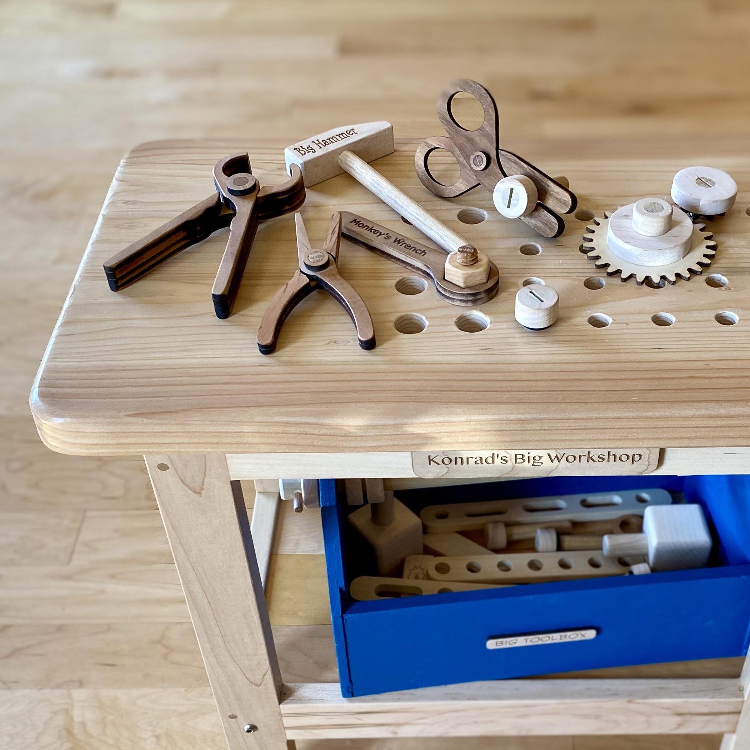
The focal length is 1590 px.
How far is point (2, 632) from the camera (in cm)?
138.9
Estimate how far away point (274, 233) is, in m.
1.062
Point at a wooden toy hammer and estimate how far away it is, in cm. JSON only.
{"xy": [356, 165], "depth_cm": 110.1}
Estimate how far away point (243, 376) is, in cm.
96.5
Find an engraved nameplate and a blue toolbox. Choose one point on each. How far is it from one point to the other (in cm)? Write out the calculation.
Engraved nameplate: at (535, 462), depth ≈ 98.7 cm
Blue toolbox: at (551, 607), depth ≈ 112.6 cm
Offset in the image plane ≈ 10.3 cm
Depth offset = 112.6 - 98.7 = 13.9 cm
Distance = √(offset in the image plane² + depth offset²) = √(10.3² + 13.9²) = 17.3 cm
